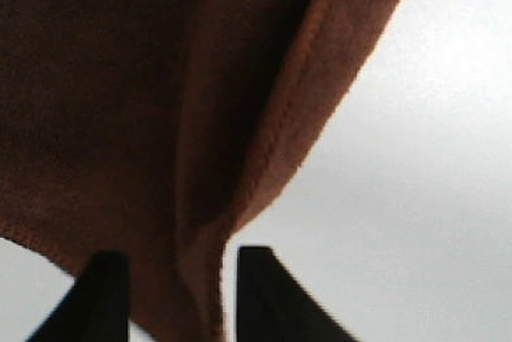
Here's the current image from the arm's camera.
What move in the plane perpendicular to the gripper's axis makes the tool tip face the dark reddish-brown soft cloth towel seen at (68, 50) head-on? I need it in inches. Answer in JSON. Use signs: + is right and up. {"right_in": -1.1, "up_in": 1.2}
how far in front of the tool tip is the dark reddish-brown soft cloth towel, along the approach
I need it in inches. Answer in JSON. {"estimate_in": 2.5}
